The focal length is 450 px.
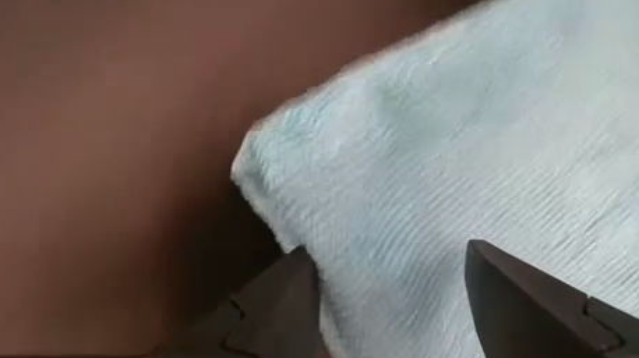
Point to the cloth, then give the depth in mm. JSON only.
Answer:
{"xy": [519, 167], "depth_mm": 122}

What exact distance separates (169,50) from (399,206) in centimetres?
6.8

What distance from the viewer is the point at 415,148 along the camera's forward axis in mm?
114

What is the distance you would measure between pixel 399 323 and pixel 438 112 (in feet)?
0.182

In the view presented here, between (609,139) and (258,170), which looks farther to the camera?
(609,139)

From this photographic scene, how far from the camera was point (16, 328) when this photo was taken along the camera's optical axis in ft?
0.353

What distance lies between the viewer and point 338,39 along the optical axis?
4.66 inches

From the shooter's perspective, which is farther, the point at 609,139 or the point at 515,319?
the point at 609,139

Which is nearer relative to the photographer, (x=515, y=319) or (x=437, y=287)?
(x=515, y=319)

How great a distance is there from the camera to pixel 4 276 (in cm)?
10.7

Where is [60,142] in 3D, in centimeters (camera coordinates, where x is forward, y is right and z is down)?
(10.8, -5.9, -0.8)

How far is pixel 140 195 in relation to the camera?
0.365 feet

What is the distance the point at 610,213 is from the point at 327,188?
0.088 m

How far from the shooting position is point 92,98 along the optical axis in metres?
0.109

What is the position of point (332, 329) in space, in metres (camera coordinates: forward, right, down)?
(0.109, 0.003, 0.037)

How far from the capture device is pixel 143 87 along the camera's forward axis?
0.111 meters

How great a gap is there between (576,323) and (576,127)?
0.082 m

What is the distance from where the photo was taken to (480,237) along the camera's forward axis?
0.119 m
